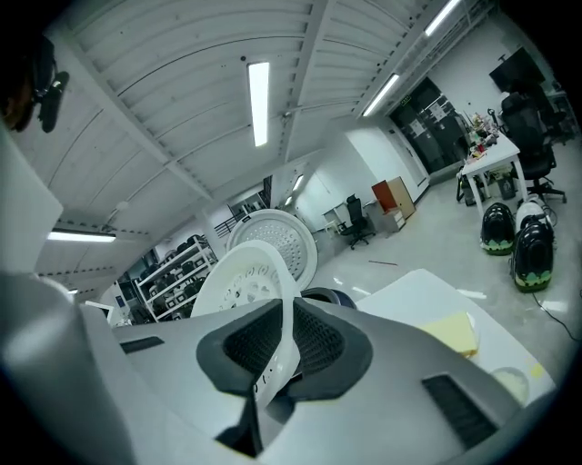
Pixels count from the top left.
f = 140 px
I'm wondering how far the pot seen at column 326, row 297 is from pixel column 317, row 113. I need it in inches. ~127.2 in
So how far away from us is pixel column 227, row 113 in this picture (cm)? ~140.8 cm
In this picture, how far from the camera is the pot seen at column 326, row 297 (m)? ~0.271 m
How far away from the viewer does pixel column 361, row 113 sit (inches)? ~96.8 in
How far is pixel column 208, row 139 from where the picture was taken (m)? ~1.546 m
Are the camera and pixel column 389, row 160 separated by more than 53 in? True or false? True
